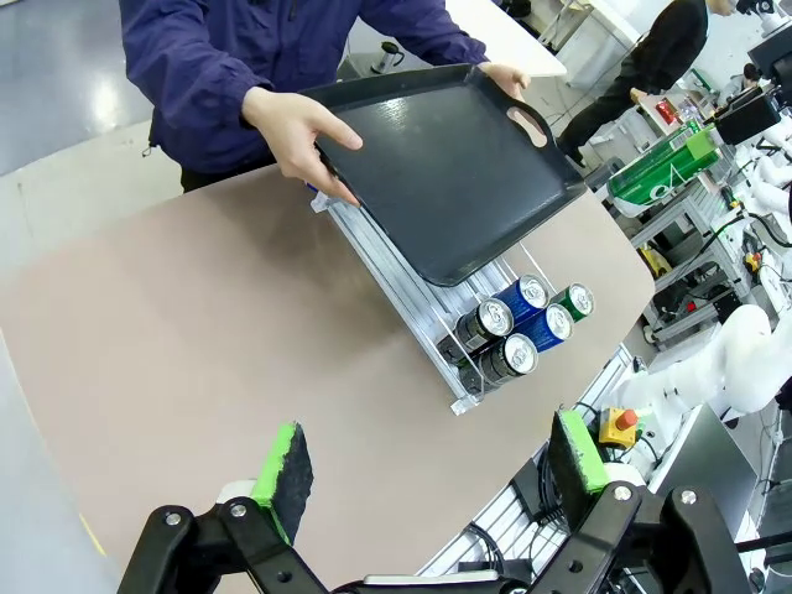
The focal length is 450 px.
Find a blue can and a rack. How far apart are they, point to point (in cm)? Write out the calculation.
Blue can: pixel (548, 328), depth ~ 55.9 cm
Rack: pixel (430, 309), depth ~ 65.8 cm
Offset across the image ~ 15.0 cm
Depth offset = 65.8 - 55.9 = 9.9 cm
Distance = sqrt(offset across the image**2 + depth offset**2) = sqrt(15.0**2 + 9.9**2) = 18.0 cm
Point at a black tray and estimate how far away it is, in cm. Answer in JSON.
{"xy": [452, 178], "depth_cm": 55.8}
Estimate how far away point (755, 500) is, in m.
2.244
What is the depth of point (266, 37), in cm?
56.9
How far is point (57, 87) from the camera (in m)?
1.481
